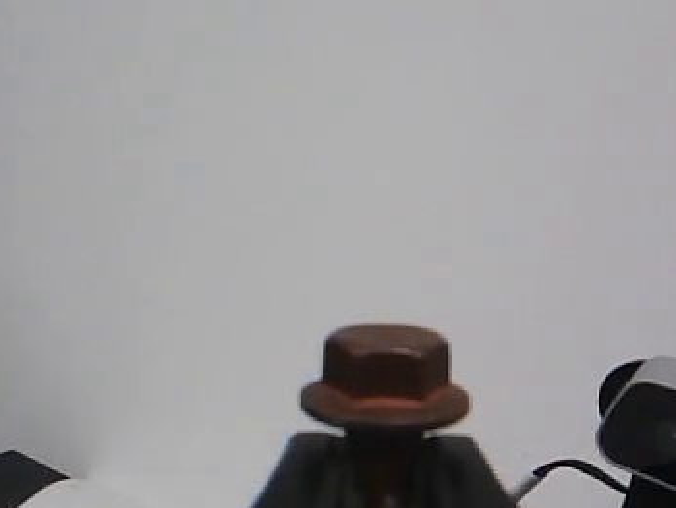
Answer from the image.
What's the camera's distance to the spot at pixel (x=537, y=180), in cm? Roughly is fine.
Its depth is about 64 centimetres.
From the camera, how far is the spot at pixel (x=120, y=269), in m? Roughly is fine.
Depth: 0.80 metres.
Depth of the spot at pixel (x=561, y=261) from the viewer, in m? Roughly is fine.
The depth is 0.64 metres.
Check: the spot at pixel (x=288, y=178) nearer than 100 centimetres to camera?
Yes
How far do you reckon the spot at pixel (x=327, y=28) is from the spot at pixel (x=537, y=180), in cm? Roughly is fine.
approx 19 centimetres
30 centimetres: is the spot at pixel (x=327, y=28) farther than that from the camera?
Yes
